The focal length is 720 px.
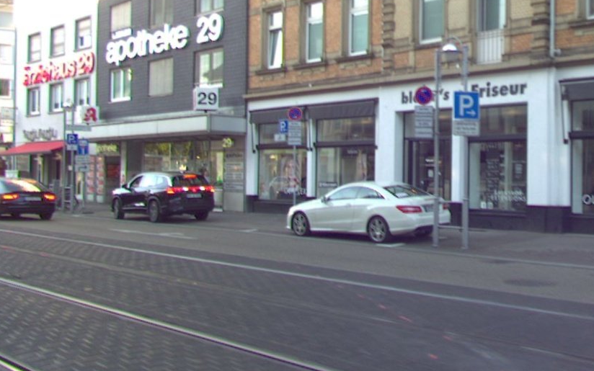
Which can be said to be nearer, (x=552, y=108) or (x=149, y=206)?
(x=552, y=108)

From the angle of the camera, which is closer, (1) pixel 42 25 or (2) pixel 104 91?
(2) pixel 104 91

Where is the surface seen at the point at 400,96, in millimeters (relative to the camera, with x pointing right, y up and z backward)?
(3120, 2628, -21503)

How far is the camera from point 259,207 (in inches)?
1077

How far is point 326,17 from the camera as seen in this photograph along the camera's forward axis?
80.5ft

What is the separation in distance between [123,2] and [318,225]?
21862mm

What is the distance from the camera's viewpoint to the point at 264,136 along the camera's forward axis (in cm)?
2817

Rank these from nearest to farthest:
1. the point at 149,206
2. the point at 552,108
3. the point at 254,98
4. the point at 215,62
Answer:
the point at 552,108 → the point at 149,206 → the point at 254,98 → the point at 215,62

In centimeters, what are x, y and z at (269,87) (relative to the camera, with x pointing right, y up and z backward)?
(-97, 353, -2722)

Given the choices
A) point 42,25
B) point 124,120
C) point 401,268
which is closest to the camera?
point 401,268

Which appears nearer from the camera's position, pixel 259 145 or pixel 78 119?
pixel 259 145

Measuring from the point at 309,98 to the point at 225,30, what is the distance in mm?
5989

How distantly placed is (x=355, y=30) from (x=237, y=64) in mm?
6411

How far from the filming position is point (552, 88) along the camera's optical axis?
17320 mm

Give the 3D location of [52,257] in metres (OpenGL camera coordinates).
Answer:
(-4.18, -1.21, -13.71)

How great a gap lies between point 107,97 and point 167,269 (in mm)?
27281

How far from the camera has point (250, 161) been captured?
2798 centimetres

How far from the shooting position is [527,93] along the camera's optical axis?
58.4 ft

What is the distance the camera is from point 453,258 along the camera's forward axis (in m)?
14.5

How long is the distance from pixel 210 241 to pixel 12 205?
9.86 meters

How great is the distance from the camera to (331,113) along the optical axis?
949 inches

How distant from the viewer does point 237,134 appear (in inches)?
1100

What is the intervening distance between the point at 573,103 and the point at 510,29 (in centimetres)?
278
